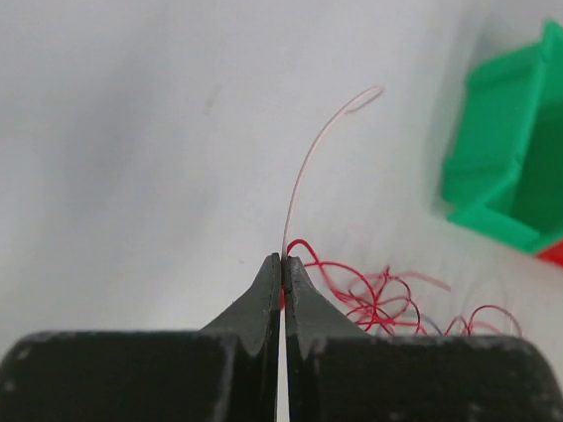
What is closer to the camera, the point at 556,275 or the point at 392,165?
the point at 392,165

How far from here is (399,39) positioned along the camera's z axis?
35.2cm

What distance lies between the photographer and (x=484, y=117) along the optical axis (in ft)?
1.156

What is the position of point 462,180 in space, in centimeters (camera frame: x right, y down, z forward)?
(16.8, -2.9, 35.1)

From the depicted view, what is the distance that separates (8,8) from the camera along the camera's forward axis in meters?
0.236

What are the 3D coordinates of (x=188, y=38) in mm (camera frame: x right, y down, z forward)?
(-68, -125, 278)

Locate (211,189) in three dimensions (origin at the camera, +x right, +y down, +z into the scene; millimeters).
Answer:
(-53, -16, 285)

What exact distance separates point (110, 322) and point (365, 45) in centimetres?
30.4

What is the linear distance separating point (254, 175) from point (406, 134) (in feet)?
0.512

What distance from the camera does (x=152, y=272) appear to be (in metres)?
0.269

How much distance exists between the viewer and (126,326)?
0.262 meters

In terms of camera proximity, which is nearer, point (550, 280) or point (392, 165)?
point (392, 165)

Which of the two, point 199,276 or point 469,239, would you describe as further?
point 469,239

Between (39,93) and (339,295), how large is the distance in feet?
0.871

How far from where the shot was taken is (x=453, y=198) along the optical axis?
1.170 ft

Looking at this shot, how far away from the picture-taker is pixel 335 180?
326 mm

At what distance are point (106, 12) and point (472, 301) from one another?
1.351 feet

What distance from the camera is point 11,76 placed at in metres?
0.237

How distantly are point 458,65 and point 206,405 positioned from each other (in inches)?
16.85

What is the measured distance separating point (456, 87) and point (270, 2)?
0.204 m

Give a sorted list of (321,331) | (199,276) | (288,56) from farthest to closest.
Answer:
(288,56), (199,276), (321,331)

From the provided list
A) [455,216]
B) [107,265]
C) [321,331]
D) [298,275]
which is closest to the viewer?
[321,331]

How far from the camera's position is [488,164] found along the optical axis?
32.1 centimetres
